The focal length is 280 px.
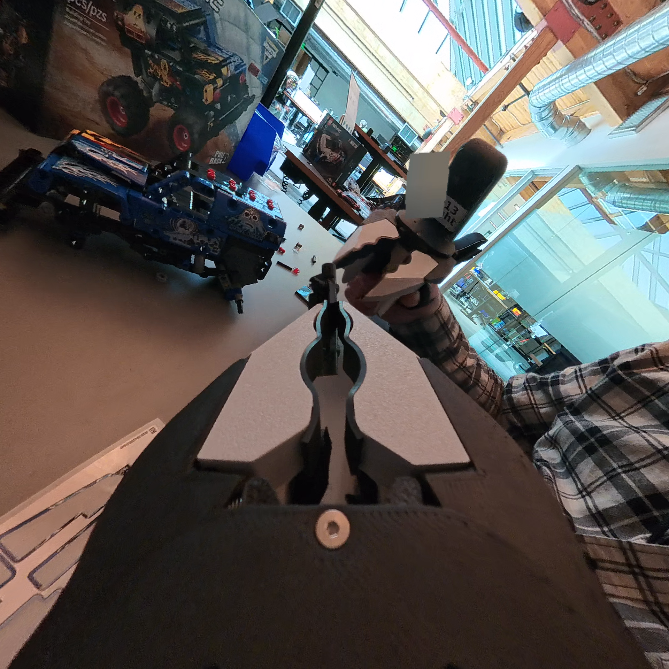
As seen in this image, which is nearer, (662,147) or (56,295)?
(56,295)

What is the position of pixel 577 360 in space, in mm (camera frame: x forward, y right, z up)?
(3129, 2705, -289)

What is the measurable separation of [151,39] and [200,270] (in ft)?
0.742

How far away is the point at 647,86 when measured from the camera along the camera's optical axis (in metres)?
2.891

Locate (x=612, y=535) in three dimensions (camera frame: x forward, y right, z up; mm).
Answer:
(217, 215, -155)

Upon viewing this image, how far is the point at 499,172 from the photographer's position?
0.783 ft

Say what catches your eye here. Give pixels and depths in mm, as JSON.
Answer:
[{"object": "counter", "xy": [90, 362], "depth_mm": 152}]

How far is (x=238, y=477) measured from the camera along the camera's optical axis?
2.41 inches

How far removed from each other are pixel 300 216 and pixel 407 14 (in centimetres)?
647.3

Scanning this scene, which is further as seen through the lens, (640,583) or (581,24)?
(581,24)

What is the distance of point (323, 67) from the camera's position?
489.9 cm

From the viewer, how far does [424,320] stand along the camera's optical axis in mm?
345

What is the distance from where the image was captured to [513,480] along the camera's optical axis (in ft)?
0.198

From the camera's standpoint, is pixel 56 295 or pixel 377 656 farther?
pixel 56 295

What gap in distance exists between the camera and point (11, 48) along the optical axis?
21.5 cm

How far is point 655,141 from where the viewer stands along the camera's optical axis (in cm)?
251.1

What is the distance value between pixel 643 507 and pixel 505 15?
5.690 meters

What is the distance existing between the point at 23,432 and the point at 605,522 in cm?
37.5
